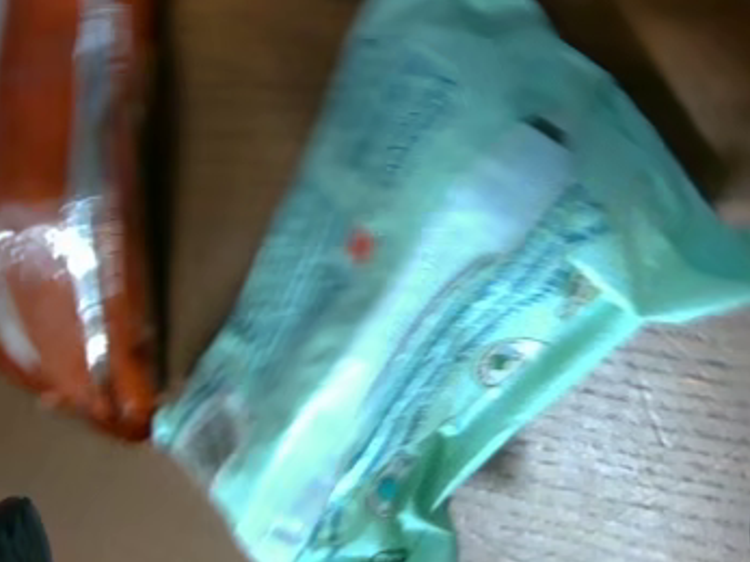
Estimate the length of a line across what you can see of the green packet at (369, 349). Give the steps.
Physical span ≈ 10.3 cm
Opposite edges: (222, 516), (611, 77)
Span in pixels = √((611 - 222)² + (516 - 77)²) = 587 px
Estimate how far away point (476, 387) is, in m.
0.110
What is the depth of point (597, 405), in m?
0.139
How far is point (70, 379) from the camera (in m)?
0.155
